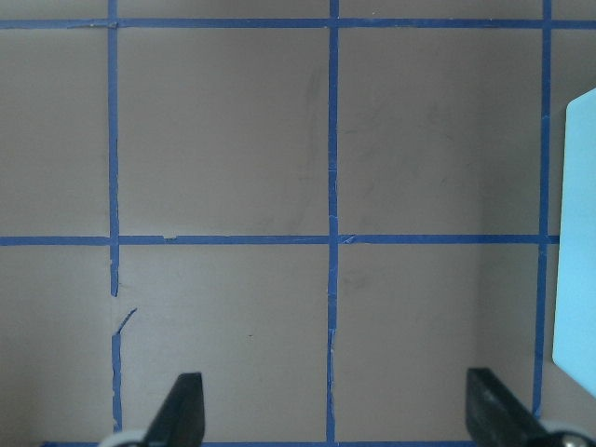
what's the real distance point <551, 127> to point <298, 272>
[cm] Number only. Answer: 32.7
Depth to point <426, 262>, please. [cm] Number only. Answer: 48.8
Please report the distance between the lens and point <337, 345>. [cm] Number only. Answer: 49.2
